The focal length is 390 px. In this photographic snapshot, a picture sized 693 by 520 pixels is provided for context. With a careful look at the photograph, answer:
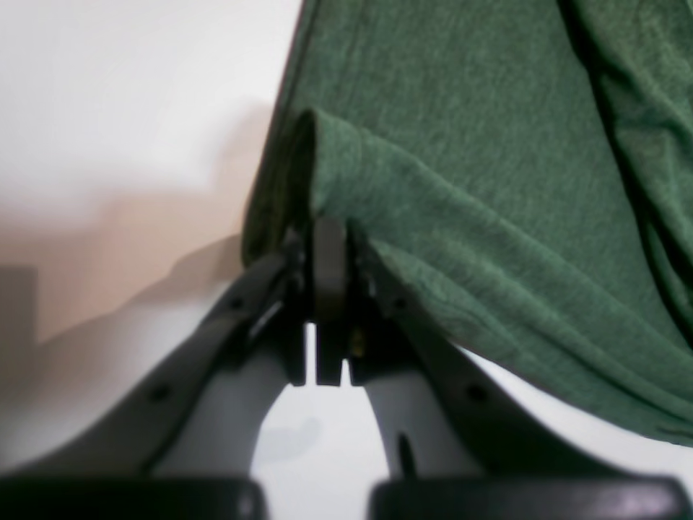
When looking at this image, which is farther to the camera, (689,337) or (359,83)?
(689,337)

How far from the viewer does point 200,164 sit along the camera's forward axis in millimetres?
133

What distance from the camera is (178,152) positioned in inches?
5.13

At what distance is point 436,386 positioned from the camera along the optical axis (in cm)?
6.5

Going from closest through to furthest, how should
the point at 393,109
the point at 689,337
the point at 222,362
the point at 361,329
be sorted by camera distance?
the point at 222,362 → the point at 361,329 → the point at 393,109 → the point at 689,337

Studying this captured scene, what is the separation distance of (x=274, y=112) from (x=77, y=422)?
0.129 meters

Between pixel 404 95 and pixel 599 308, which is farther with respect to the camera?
pixel 599 308

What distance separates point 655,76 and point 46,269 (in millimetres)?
276

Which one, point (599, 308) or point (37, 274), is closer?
point (37, 274)

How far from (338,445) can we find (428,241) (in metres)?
0.093

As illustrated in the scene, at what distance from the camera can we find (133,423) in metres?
0.056

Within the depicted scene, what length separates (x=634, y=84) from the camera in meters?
0.192

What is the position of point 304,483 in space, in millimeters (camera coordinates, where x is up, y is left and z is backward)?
(-93, 17, -160)

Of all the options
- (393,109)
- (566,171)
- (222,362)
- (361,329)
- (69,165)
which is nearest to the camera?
(222,362)

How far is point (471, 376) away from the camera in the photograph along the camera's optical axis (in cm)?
6.8

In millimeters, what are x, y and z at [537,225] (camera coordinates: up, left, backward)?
(16, -90, -192)

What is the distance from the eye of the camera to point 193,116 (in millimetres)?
130

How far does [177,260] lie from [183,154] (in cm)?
3.7

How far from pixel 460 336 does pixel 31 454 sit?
0.558 ft

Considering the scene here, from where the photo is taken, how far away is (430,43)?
6.23 inches

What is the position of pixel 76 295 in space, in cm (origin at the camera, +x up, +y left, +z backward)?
(-1.2, 9.1, -12.6)

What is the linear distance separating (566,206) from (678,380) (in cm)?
13.5

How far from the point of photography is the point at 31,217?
4.68 inches
